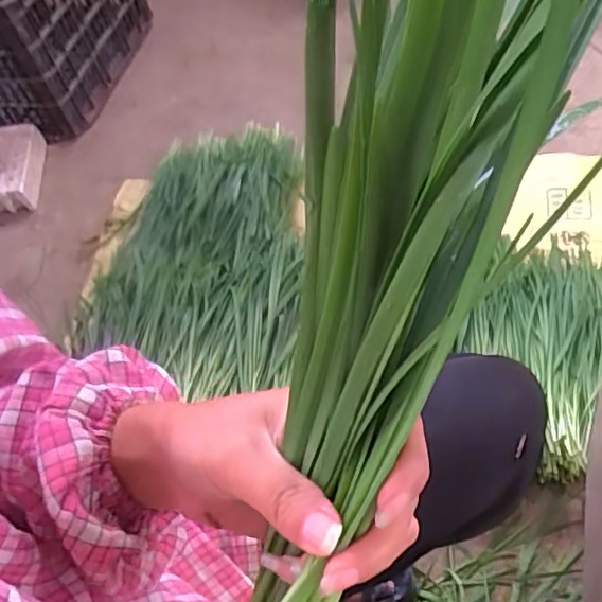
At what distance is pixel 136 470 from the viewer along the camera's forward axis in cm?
26.5

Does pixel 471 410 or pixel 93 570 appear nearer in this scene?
pixel 93 570

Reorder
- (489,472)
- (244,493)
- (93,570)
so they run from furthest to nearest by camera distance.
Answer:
(489,472), (93,570), (244,493)

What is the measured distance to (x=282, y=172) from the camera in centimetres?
125.0

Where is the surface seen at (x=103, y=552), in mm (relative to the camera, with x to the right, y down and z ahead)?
(-75, 98, 253)

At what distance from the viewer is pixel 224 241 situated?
1.11m

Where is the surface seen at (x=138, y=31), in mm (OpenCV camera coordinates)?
(-400, -676, 1738)

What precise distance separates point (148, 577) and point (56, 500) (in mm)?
85

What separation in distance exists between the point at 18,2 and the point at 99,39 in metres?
0.31

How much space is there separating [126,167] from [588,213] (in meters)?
0.91

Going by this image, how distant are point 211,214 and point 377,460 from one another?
1.04 metres

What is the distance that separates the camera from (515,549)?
74.0 centimetres

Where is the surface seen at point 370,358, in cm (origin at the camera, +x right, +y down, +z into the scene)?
(2.0, 1.7, 18.2)

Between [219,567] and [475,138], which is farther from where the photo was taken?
[219,567]

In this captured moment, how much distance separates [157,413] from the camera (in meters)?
0.26

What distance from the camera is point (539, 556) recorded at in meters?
0.72

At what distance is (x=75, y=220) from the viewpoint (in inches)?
51.83

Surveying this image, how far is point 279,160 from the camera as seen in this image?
126.4 centimetres

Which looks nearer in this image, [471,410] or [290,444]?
[290,444]

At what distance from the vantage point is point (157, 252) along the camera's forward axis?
1.12 m

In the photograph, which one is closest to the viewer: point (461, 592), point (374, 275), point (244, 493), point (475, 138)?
point (475, 138)

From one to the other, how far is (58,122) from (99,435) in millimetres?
1317

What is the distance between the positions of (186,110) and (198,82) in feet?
0.72
